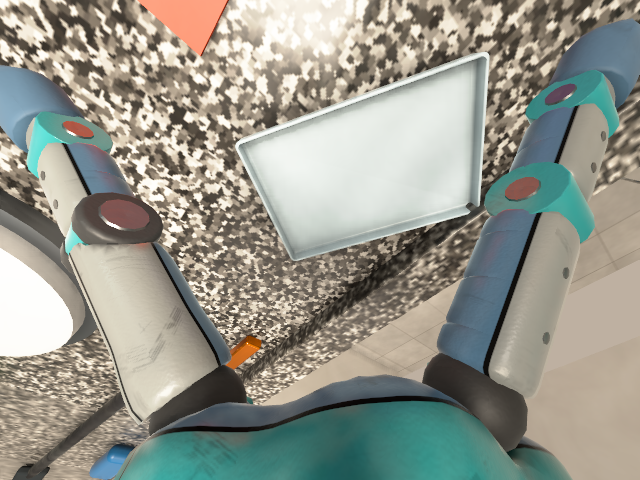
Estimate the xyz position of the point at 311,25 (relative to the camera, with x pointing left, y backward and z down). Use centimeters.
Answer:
(0.5, -12.7, -11.4)

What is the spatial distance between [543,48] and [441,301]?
1.634 meters

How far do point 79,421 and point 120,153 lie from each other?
1.649 ft

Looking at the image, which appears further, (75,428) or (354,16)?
(75,428)

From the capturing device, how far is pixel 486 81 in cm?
13.3

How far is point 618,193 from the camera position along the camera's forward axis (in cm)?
114.4

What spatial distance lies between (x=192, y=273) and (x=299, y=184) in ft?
0.442

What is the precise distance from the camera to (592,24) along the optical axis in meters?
0.130

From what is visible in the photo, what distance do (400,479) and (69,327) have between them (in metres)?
0.304

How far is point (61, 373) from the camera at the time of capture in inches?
12.27

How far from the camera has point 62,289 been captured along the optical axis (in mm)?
194

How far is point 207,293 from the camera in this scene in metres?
0.237

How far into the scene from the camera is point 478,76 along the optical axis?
13.7 cm

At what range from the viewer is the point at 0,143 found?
6.11 inches

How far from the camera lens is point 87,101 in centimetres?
14.4

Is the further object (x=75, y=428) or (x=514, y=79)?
(x=75, y=428)

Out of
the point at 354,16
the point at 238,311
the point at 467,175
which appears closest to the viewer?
the point at 354,16

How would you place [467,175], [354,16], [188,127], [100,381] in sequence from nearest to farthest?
[354,16]
[188,127]
[467,175]
[100,381]

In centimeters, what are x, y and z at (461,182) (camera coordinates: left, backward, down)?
(-10.4, -17.6, -4.2)

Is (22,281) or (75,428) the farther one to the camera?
(75,428)

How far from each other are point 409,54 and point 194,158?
5.83 inches

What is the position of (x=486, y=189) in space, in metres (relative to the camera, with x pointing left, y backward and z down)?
(-0.125, -0.179, -0.038)

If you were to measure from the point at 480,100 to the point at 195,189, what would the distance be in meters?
0.195
